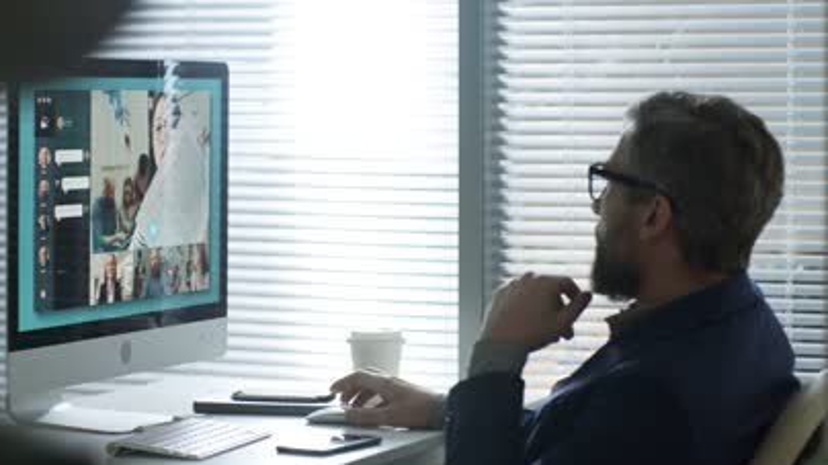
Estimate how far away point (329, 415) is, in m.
2.410
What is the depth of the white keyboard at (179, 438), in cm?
220.0
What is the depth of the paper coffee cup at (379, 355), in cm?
273.2
